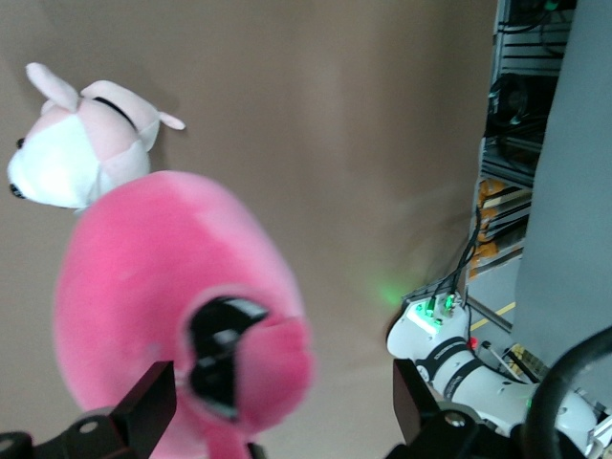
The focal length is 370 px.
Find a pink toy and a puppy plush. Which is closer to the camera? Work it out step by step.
Pink toy: at (173, 274), depth ~ 17.5 cm
Puppy plush: at (88, 143), depth ~ 31.7 cm
Compare the depths: 17.5 < 31.7
Answer: pink toy
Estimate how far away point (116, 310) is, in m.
0.170
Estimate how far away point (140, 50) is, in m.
0.435
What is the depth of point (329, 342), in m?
0.795
